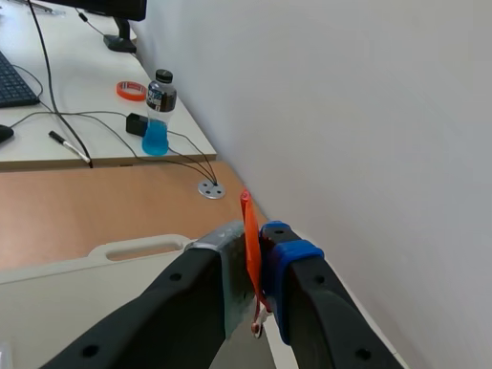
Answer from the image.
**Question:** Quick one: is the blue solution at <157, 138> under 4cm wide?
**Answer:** No

